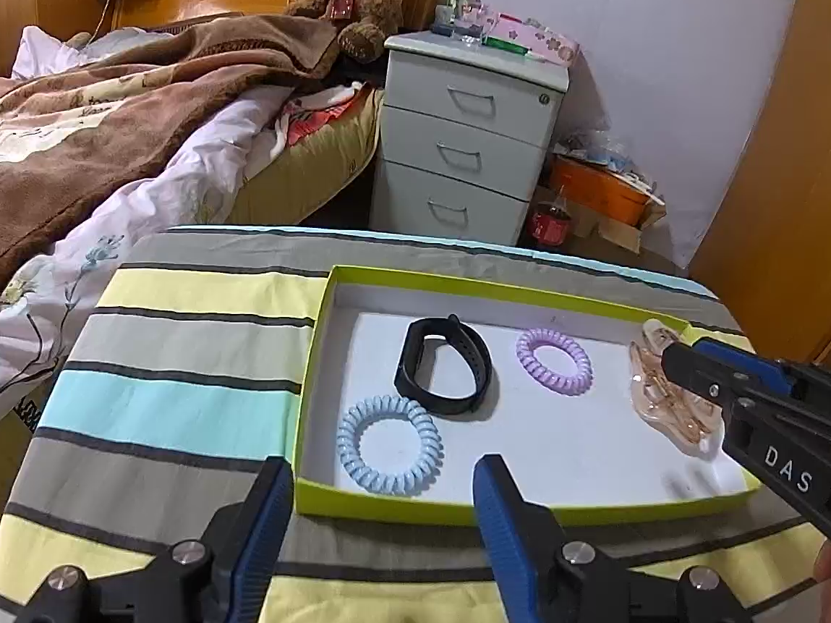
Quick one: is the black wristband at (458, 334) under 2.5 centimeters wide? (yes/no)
No.
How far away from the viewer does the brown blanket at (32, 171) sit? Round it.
~19 inches.
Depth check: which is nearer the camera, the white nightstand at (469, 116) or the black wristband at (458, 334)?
The black wristband.
